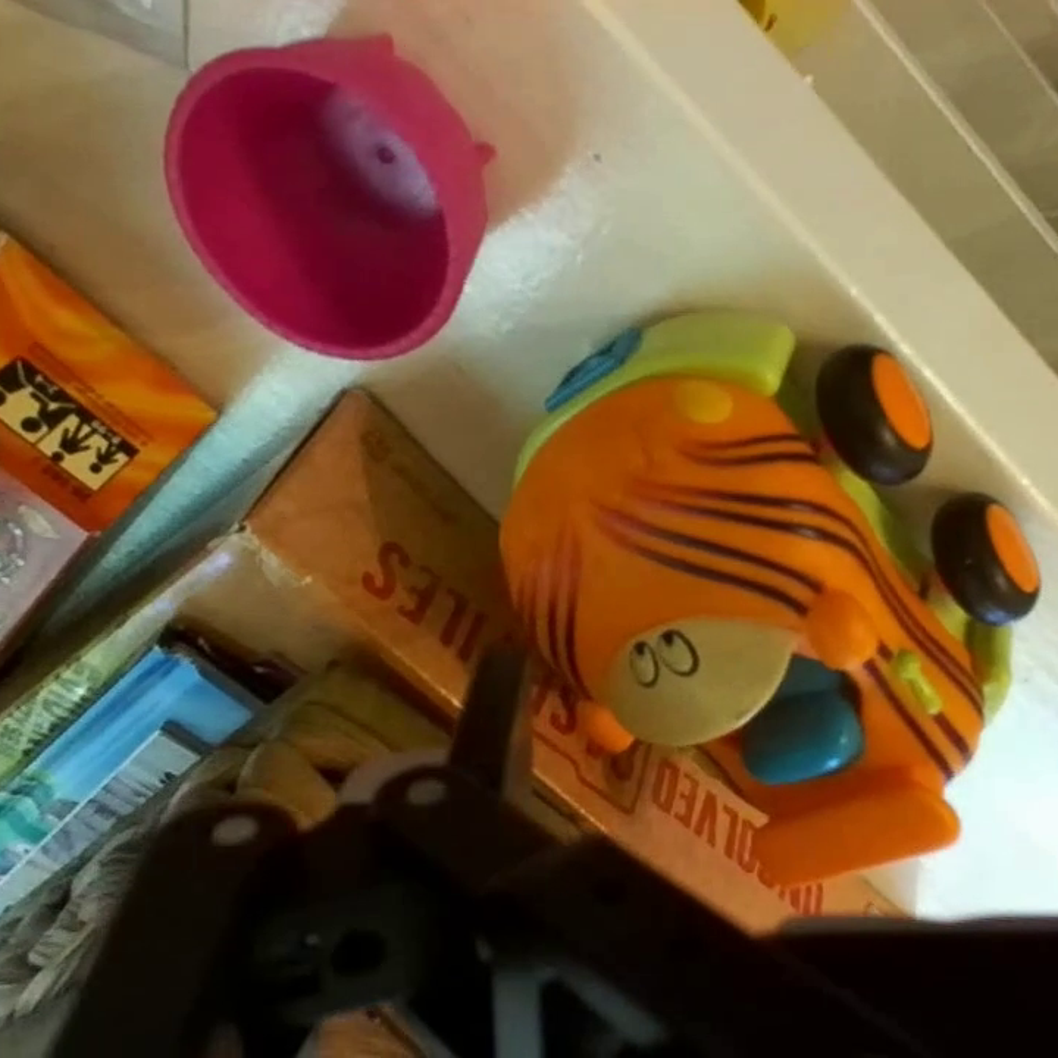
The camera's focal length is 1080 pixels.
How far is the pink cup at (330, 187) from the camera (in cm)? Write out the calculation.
True span ≈ 5.8 cm
Edge pixels: (226, 292), (435, 83)
Span in the image = √((435 − 226)² + (292 − 83)²) = 296 px
Distance = focal length × true span / span in the image = 1080 × 5.8 / 296 = 21.2 cm
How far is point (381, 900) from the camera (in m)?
0.111
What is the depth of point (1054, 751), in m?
0.287
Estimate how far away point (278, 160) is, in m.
0.217
